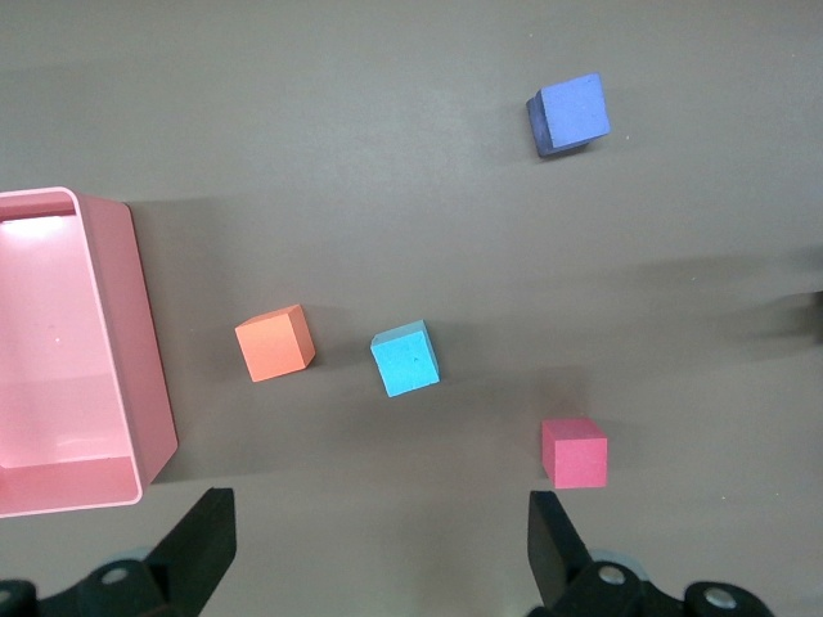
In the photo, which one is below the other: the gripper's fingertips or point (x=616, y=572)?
point (x=616, y=572)
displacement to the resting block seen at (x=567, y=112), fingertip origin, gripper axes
right 157 mm; up 229 mm; forward 337 mm
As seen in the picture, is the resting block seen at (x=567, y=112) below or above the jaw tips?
above
